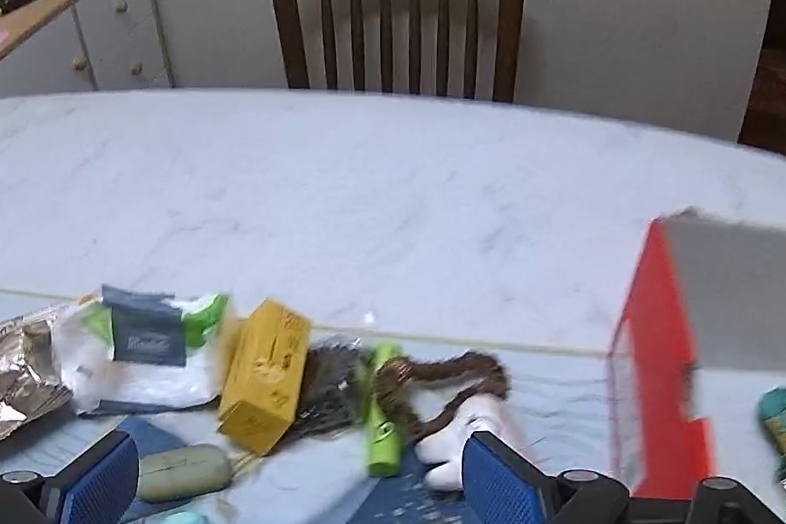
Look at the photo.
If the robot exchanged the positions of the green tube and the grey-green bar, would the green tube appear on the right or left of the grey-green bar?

left

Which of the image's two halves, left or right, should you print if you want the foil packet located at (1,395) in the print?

left

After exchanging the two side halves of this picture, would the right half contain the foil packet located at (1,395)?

yes

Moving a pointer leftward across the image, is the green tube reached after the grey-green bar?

no

